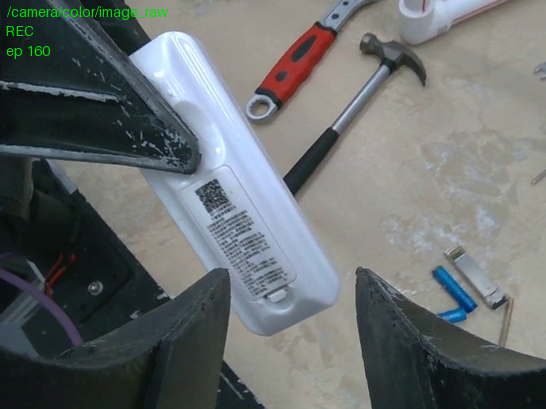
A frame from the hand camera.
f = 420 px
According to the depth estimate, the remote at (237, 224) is 0.172 m from the camera.
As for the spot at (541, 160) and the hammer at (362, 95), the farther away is the hammer at (362, 95).
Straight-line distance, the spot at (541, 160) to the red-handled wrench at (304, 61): 0.246 m.
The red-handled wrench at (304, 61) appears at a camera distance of 0.437 m.
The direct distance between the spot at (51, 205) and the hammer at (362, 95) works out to 0.317 m.
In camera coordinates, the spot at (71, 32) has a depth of 0.147 m.
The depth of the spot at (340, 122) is 0.402 m.
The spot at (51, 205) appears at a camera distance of 0.406 m.
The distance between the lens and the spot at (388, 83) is 0.419 m.
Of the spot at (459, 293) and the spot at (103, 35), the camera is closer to the spot at (103, 35).
